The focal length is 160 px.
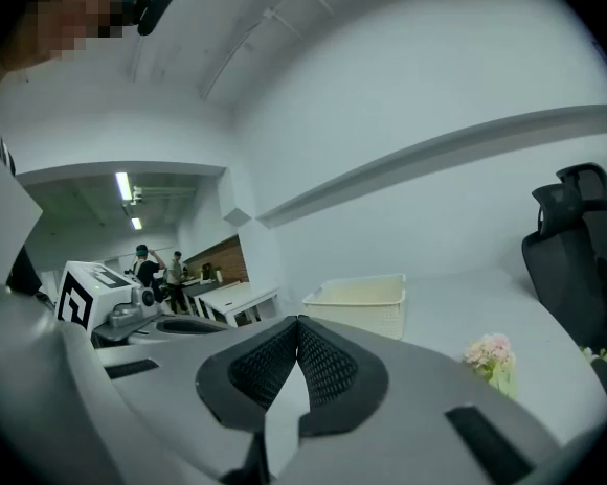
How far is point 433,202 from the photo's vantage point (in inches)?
30.73

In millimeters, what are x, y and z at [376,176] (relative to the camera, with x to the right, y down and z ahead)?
(497, -447, 973)

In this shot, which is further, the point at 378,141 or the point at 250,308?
the point at 250,308

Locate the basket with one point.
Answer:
(359, 302)

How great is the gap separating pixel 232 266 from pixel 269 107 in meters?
2.370

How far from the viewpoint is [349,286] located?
728 mm

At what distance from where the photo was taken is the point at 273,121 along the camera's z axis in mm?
1252

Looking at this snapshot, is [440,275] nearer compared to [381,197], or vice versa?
[440,275]

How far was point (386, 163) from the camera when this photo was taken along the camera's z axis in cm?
91.0

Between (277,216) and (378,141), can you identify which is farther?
(277,216)

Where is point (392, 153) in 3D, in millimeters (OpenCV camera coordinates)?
(518, -509, 767)

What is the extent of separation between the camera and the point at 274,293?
1426 mm

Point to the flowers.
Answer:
(492, 356)

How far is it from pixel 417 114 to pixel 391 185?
0.461m

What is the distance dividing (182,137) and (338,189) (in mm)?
1652

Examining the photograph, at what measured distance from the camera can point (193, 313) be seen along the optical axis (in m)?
2.544

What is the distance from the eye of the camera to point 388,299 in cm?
62.5

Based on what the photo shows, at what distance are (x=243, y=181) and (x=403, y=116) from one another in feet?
5.063

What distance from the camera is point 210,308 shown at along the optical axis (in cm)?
154.0
